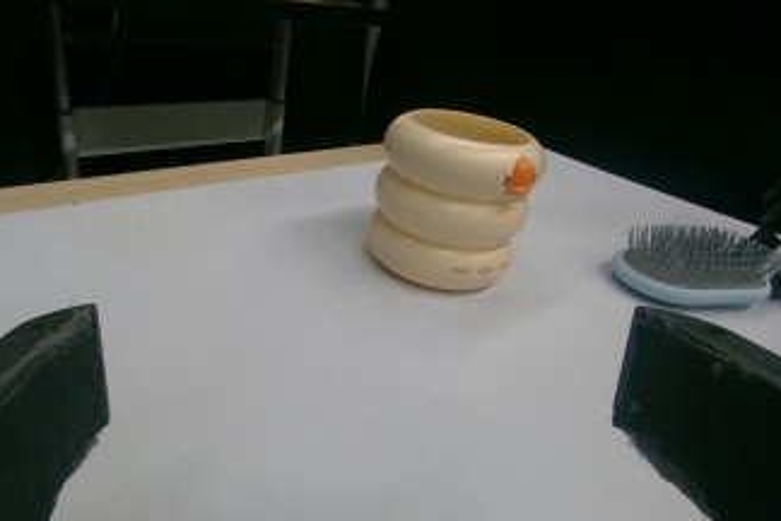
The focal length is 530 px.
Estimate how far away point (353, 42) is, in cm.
211.9
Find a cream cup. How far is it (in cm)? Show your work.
Position in the image: (451, 201)
Endpoints: (377, 187), (526, 215)
Span in pixels = sqrt((526 - 377)^2 + (215 - 187)^2) = 152 px
Actual span: about 9.6 cm
Depth = focal length * actual span / span in pixels = 530 * 9.6 / 152 = 33.5 cm
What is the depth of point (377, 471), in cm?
22.1
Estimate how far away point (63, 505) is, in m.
0.189
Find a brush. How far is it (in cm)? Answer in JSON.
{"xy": [695, 261], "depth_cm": 39.0}
